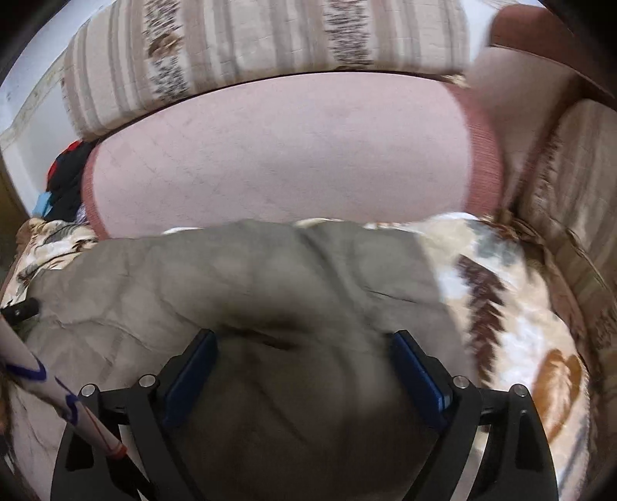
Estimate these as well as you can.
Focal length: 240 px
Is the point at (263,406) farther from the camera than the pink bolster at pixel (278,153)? no
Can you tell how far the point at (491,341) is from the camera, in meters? The depth is 0.175 meters.
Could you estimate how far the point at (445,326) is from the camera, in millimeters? The camera is 120 millimeters from the point at (445,326).
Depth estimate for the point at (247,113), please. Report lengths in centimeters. It's roughly 25.6 centimeters from the lens.
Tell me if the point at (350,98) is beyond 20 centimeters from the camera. yes
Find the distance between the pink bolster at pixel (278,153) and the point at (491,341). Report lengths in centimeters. That's roughly 32.3 centimeters.
